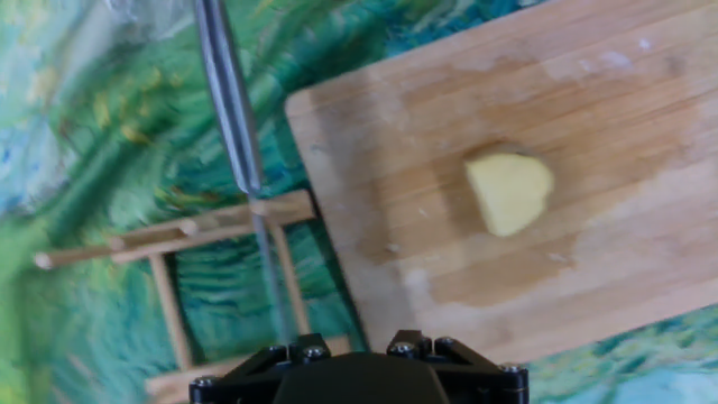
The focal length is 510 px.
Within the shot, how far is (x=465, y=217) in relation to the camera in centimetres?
36.3

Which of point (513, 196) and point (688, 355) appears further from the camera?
point (688, 355)

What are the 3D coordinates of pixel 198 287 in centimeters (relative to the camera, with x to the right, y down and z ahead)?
(-12.8, 6.1, 39.3)

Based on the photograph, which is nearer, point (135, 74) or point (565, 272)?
point (565, 272)

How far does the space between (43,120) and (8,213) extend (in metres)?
0.076

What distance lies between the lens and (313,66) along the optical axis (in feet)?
1.211

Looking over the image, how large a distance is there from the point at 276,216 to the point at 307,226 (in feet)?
0.092

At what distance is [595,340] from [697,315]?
0.268ft

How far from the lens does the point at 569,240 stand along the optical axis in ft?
1.178

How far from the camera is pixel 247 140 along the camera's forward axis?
297 millimetres

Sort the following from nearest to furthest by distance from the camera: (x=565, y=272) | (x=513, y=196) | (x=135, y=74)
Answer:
1. (x=513, y=196)
2. (x=565, y=272)
3. (x=135, y=74)

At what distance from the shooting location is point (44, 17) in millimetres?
393

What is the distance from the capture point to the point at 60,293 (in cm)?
39.7

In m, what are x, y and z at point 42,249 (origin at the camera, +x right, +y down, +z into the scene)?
(-0.239, 0.030, 0.378)

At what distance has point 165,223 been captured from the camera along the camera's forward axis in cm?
38.3

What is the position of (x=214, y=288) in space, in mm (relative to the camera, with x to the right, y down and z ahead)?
(-115, 62, 392)

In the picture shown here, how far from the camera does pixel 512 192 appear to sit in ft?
1.103

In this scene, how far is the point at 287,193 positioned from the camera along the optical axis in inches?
15.23

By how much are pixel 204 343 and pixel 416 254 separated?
18.0 centimetres

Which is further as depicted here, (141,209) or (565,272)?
(141,209)

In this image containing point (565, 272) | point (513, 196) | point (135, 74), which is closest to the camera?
point (513, 196)

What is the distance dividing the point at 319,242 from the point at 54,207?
20.0cm

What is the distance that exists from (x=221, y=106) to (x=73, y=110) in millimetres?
164
